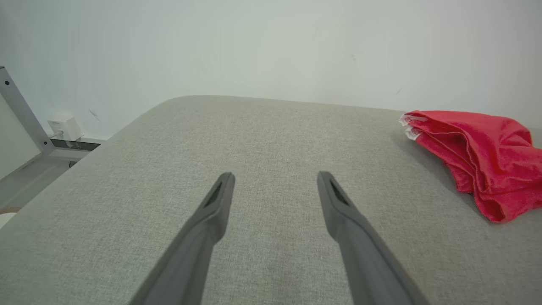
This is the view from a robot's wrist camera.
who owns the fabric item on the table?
Can't tell who owns it from a photo.
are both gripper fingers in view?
Yes, both are visible.
How far away does the surface at (419, 155) sit from the point where this was shot? Round it.
0.27 m.
Please give distance of the garment @ (474, 148) from the surface at (110, 129). Round it.
1.03 m
what is distance of the garment @ (474, 148) to the camera
Round it.
Maybe 0.21 m.
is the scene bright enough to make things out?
Yes, it's evenly lit and things are easy to make out.
